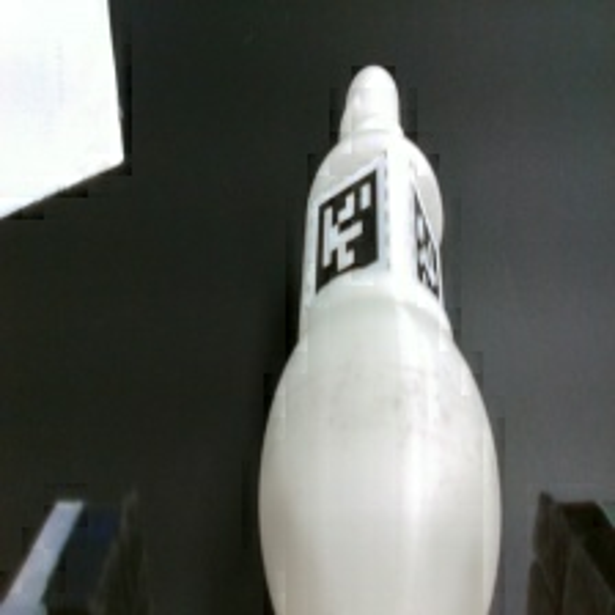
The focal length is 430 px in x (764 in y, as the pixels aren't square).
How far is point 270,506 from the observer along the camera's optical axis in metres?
0.102

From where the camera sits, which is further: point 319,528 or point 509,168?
point 509,168

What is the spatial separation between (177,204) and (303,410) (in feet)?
0.335

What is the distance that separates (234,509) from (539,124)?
0.155 m

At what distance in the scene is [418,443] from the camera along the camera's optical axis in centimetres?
8.9

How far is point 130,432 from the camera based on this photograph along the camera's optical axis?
15.1 cm

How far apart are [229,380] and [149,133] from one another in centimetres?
7.5

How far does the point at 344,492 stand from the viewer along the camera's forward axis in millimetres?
89

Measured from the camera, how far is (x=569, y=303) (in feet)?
0.542

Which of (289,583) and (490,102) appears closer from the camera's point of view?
(289,583)

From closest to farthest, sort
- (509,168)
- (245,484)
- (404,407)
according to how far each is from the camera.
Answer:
1. (404,407)
2. (245,484)
3. (509,168)

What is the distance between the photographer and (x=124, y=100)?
0.191 m

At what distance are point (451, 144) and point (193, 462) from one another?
0.417 ft

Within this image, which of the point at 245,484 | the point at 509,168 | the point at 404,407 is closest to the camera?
the point at 404,407

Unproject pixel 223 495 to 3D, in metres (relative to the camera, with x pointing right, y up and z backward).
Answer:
(-0.030, -0.036, -0.146)

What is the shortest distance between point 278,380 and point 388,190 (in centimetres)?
5.9

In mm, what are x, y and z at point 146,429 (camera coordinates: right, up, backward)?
(-58, -25, -152)

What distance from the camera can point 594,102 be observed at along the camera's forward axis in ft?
0.630

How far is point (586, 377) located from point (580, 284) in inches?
0.87

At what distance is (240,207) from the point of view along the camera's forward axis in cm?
17.7

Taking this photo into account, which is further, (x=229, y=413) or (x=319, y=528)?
(x=229, y=413)

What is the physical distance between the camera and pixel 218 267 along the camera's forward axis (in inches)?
6.65

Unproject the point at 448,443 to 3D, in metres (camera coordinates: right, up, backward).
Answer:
(0.029, -0.017, -0.091)
